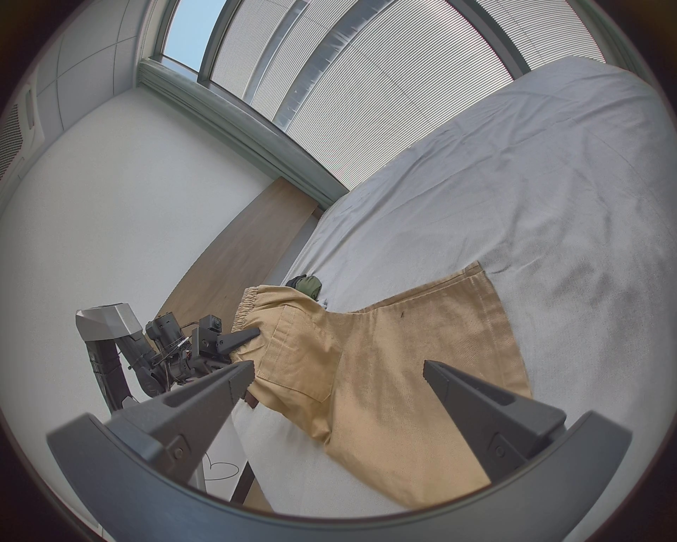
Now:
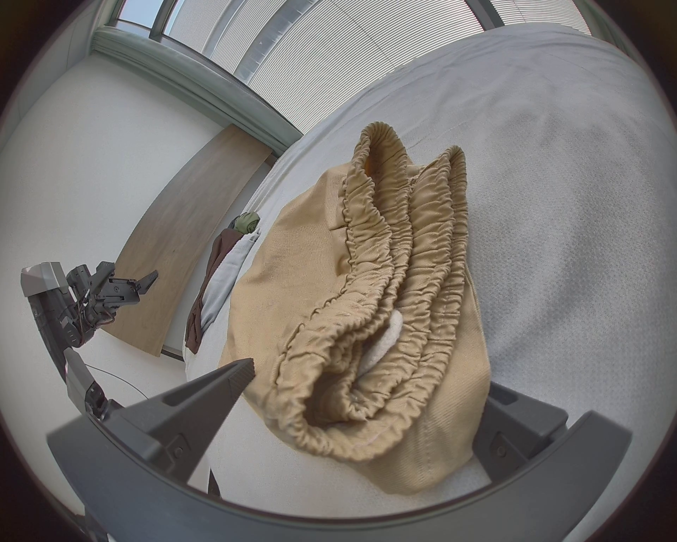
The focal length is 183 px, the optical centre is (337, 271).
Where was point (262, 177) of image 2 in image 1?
[311, 230]
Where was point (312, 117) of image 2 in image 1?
[355, 172]
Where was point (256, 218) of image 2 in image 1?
[318, 284]
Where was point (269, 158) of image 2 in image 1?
[315, 211]
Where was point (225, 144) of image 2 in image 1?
[275, 197]
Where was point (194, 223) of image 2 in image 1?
[246, 272]
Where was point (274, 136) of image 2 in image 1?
[320, 190]
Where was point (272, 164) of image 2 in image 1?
[318, 217]
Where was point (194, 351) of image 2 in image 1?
[252, 407]
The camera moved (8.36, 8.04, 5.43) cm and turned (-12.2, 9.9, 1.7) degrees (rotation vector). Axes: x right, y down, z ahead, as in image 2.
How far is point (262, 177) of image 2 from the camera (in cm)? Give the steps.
Match in image 1: (311, 230)
Lens distortion: too large to triangulate
Depth ~ 113.5 cm
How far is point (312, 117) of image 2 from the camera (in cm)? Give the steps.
Match in image 1: (355, 172)
Lens distortion: too large to triangulate
Depth ~ 100.8 cm
